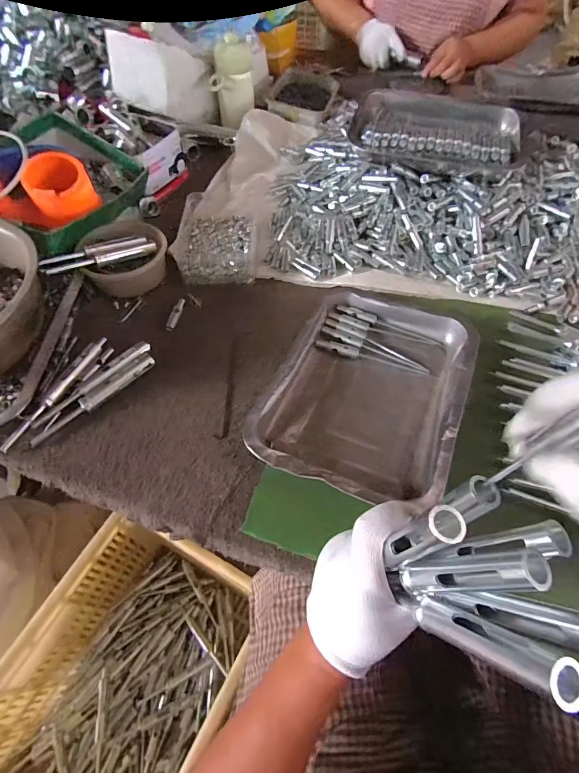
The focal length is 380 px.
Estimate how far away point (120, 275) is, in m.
0.486
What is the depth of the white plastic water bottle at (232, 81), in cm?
70.9
